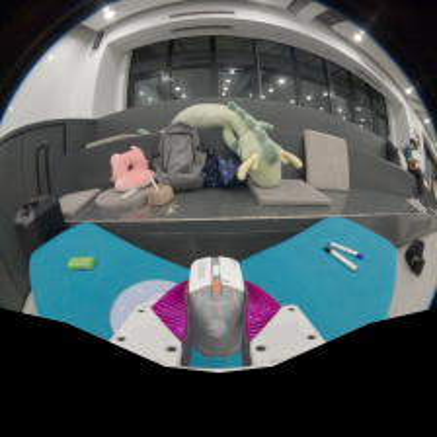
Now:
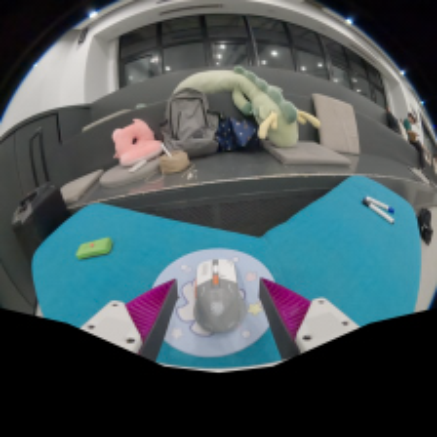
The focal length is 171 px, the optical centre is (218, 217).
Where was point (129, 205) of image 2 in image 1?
[115, 231]
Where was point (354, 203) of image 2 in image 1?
[314, 249]
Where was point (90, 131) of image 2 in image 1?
[93, 149]
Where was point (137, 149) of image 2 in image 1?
[131, 176]
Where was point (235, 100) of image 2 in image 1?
[224, 137]
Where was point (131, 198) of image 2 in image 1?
[118, 224]
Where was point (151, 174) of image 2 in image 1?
[138, 203]
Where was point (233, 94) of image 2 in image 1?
[223, 131]
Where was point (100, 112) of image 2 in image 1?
[105, 130]
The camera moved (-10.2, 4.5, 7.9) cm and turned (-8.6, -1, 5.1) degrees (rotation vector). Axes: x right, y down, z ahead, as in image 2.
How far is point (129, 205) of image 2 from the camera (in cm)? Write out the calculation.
Same point in image 1: (115, 231)
Lens distortion: too large to triangulate
Depth by eye ≈ 63.6 cm
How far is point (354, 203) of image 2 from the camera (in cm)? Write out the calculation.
Same point in image 1: (314, 249)
Lens distortion: too large to triangulate
Depth by eye ≈ 41.0 cm
